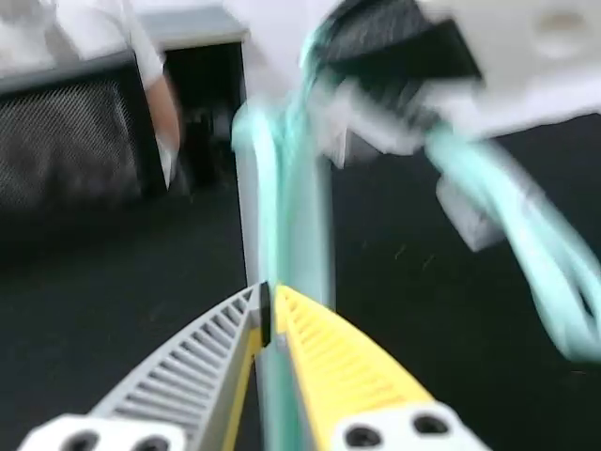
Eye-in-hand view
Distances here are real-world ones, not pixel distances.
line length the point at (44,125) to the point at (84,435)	61.3 cm
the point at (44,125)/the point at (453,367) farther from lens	The point at (44,125)
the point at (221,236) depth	44.3 cm
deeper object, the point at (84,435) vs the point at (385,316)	The point at (385,316)
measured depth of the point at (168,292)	38.6 cm
